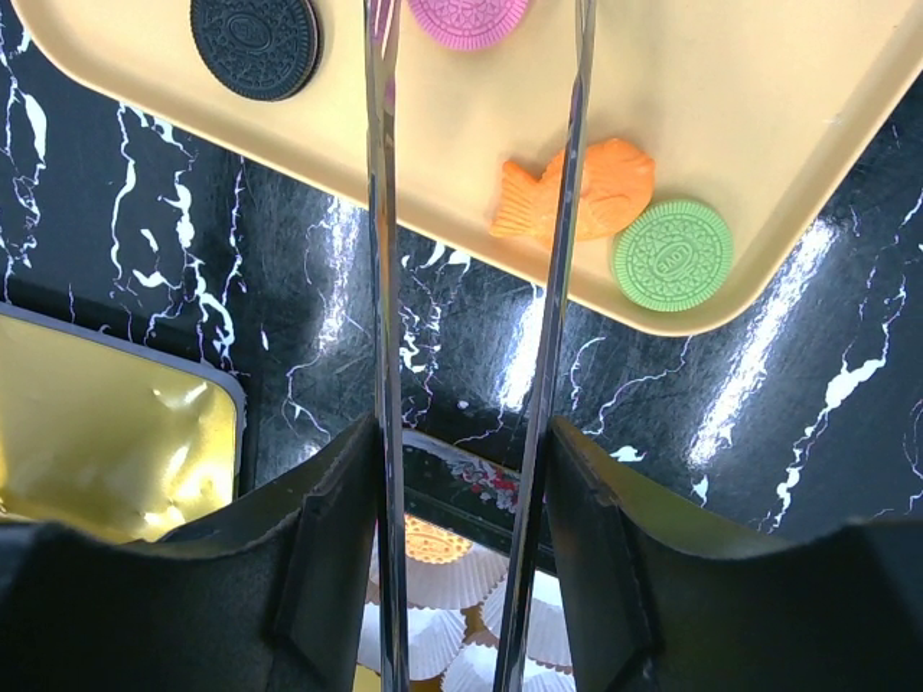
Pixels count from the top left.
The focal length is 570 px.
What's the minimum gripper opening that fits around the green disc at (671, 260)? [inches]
Looks like 1.7in.
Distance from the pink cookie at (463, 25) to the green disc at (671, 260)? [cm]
I'd say 11.4cm.
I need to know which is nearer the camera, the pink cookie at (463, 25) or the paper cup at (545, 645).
Pretty sure it's the pink cookie.
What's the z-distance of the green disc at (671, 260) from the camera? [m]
About 0.218m from the camera.
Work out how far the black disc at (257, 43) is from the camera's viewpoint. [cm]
It's roughly 20.5cm from the lens.
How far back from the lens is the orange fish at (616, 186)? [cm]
Depth: 20.1cm.
